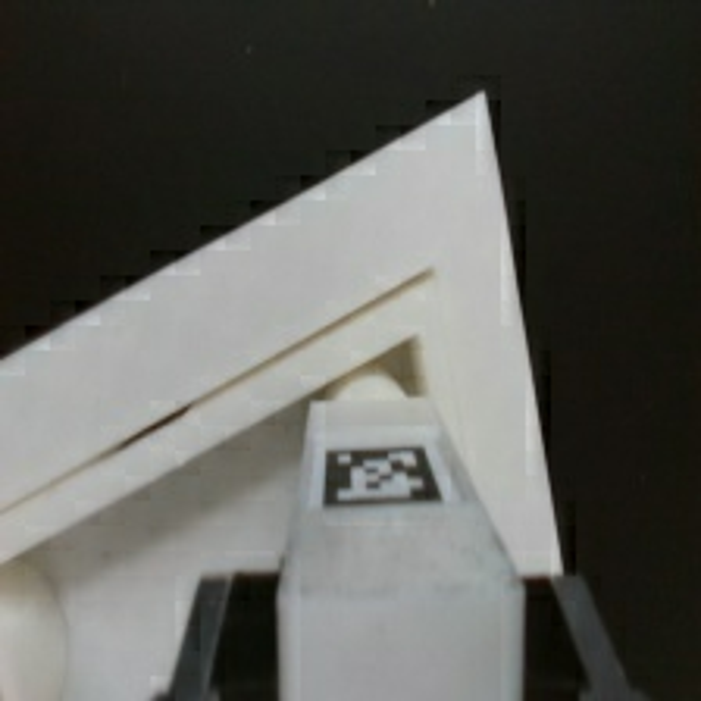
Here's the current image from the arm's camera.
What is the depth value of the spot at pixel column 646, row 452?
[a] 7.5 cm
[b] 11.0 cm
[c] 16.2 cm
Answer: c
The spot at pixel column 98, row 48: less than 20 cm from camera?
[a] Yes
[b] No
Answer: a
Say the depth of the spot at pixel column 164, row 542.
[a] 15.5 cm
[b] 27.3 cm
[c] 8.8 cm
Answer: a
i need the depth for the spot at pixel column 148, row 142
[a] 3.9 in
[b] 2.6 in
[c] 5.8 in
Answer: c
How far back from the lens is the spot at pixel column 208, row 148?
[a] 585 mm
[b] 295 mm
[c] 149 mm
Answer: c
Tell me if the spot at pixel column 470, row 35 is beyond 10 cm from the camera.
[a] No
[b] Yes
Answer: b
